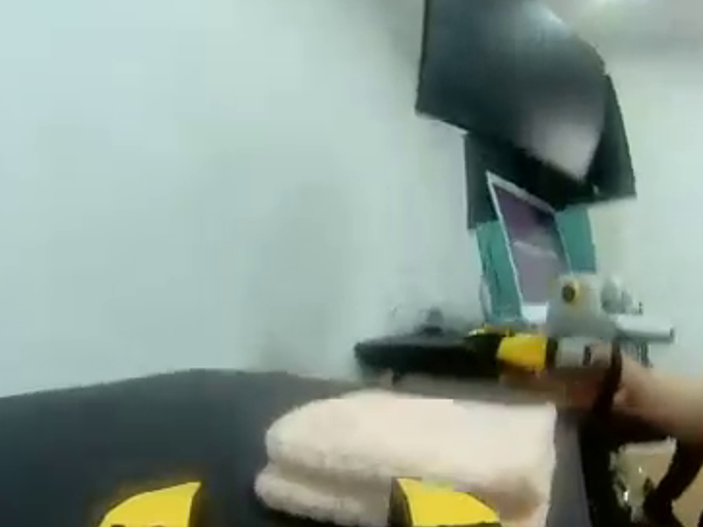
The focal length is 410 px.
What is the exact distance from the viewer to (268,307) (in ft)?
3.10

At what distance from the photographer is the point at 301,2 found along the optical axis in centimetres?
108.6

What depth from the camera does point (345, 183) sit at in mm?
1224

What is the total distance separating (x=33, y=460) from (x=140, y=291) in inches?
18.47

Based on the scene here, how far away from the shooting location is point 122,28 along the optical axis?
0.61 m

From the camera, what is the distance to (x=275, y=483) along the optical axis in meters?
0.20

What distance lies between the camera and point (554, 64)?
689 millimetres

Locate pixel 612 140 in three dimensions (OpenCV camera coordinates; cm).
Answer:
(65.9, -32.3, 84.3)

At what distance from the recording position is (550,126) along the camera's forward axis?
0.71 metres

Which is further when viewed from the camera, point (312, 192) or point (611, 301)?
point (312, 192)

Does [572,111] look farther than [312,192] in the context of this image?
No

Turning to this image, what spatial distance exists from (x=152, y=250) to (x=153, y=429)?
1.363 feet

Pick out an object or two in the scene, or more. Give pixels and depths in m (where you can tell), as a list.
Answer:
- dark screen (510, 84): 0.629 m
- towel (411, 454)
- white wall (66, 132): 0.530 m

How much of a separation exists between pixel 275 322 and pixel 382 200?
643 millimetres

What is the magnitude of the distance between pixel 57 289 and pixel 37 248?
0.07 metres

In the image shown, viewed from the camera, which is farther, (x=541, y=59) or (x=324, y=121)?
(x=324, y=121)

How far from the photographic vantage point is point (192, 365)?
29.74 inches

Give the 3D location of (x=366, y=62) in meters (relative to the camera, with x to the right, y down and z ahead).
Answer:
(0.072, -0.743, 1.388)
